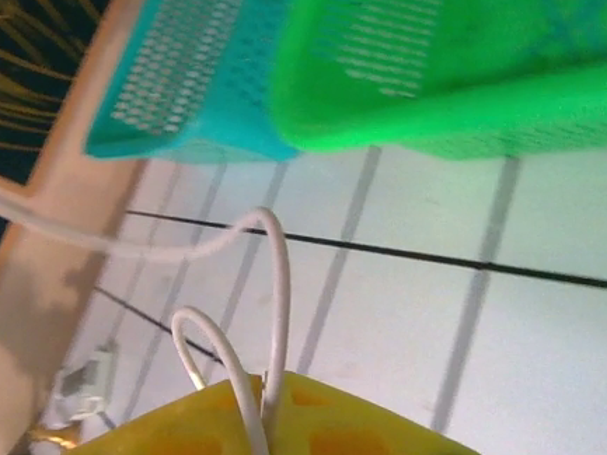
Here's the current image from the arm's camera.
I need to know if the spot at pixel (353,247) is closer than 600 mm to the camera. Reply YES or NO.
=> YES
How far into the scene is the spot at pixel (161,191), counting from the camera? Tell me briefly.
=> Close to 611 mm.
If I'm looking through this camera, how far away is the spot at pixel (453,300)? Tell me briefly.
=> That's 279 mm.
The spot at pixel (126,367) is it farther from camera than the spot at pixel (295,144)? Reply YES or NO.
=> YES
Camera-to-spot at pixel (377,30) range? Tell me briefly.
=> The spot at pixel (377,30) sits about 316 mm away.
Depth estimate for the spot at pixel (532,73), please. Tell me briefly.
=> 286 mm, roughly.
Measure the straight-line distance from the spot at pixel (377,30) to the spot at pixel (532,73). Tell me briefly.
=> 86 mm
